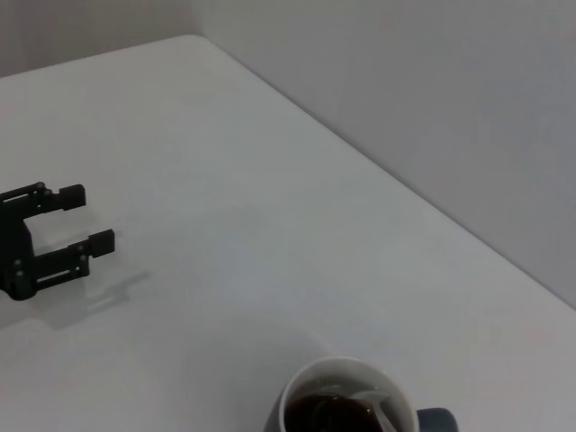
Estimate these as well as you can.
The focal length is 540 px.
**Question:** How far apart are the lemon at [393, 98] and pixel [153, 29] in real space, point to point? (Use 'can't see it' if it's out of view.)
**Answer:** can't see it

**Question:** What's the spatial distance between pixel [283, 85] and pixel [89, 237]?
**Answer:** approx. 13.6in

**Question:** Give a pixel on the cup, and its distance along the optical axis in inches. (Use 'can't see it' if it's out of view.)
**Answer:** [306, 417], 12.4in

